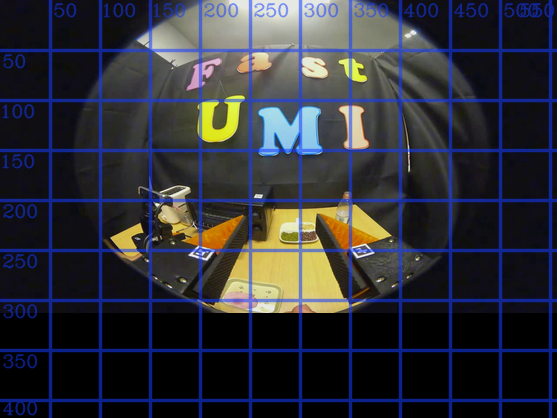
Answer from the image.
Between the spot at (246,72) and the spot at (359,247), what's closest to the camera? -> spot at (359,247)
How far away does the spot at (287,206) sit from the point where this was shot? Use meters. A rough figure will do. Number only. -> 0.73
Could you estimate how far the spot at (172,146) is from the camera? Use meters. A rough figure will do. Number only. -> 0.73
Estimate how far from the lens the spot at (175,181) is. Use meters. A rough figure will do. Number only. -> 0.75
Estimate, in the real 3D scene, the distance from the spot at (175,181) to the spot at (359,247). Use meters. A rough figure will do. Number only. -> 1.03
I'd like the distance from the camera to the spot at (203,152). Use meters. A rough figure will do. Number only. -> 0.74
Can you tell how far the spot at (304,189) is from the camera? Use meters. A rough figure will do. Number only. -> 0.72
